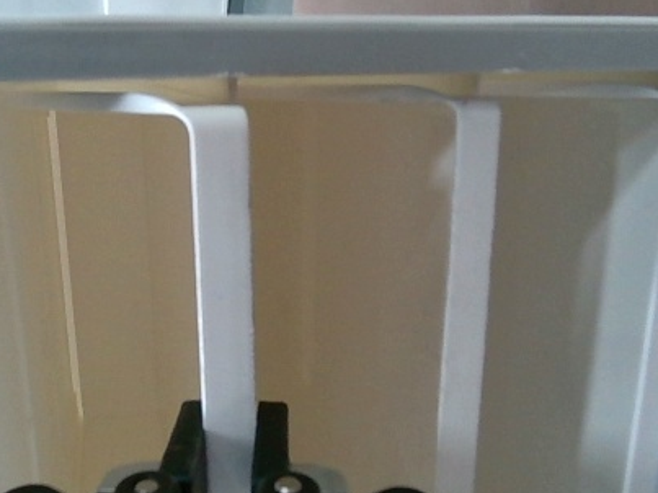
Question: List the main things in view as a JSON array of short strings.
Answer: ["grey horizontal bar", "white upright strips", "tan surface", "black gripper fingers"]

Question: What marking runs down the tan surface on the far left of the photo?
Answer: A thin, pale, slightly slanted line

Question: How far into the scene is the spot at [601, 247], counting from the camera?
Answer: around 219 millimeters

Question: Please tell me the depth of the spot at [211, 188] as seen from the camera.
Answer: around 129 millimeters

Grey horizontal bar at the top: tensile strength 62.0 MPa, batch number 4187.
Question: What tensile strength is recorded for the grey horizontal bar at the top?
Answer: 62.0 MPa

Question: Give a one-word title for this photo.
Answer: Bars

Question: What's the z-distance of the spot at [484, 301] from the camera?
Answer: around 170 millimeters

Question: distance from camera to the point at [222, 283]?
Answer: around 134 millimeters

